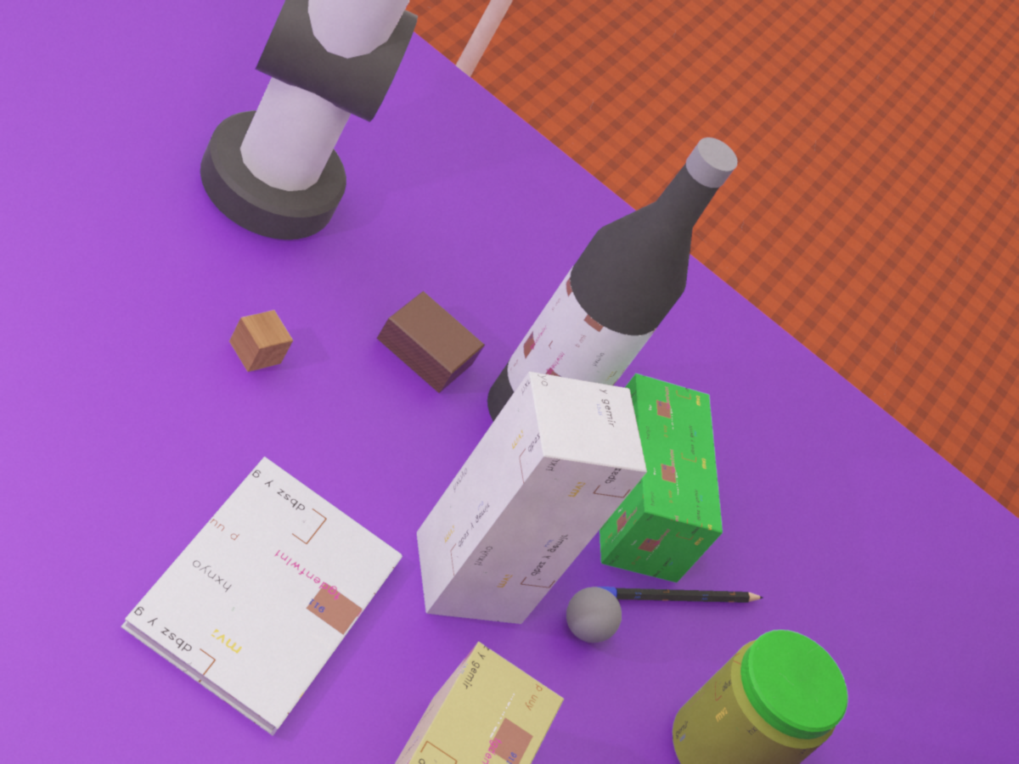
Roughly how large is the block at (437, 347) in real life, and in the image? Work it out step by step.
True span ~ 6.9 cm
Endpoints: (397, 312), (463, 370)
Span in pixels = sqrt((463 - 397)**2 + (370 - 312)**2) = 88 px
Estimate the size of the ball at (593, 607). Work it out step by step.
True span ~ 3.8 cm
Endpoints: (593, 587), (593, 642)
Span in pixels = 642 - 587 = 55 px
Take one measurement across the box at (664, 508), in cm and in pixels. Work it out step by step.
True span ~ 14.9 cm
Endpoints: (653, 575), (686, 388)
Span in pixels = sqrt((686 - 653)**2 + (575 - 388)**2) = 190 px
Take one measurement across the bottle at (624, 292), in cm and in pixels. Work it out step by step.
True span ~ 7.4 cm
Endpoints: (577, 260), (663, 319)
Span in pixels = sqrt((663 - 577)**2 + (319 - 260)**2) = 104 px
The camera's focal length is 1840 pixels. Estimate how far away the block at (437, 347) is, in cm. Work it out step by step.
Distance from the camera = focal length * true span / span in pixels = 1840 * 6.9 / 88 = 144.3 cm
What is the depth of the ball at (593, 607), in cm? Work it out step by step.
Distance from the camera = focal length * true span / span in pixels = 1840 * 3.8 / 55 = 127.1 cm
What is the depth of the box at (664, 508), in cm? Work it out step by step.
Distance from the camera = focal length * true span / span in pixels = 1840 * 14.9 / 190 = 144.3 cm
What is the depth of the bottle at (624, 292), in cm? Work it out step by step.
Distance from the camera = focal length * true span / span in pixels = 1840 * 7.4 / 104 = 130.9 cm
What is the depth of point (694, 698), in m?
1.296
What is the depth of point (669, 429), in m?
1.393
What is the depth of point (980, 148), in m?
3.464
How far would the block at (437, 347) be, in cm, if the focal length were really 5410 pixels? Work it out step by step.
Distance from the camera = focal length * true span / span in pixels = 5410 * 6.9 / 88 = 424.2 cm
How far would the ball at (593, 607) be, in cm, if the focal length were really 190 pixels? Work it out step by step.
Distance from the camera = focal length * true span / span in pixels = 190 * 3.8 / 55 = 13.1 cm
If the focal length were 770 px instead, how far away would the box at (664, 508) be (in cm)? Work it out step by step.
Distance from the camera = focal length * true span / span in pixels = 770 * 14.9 / 190 = 60.4 cm
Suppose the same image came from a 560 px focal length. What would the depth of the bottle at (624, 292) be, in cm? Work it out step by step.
Distance from the camera = focal length * true span / span in pixels = 560 * 7.4 / 104 = 39.8 cm
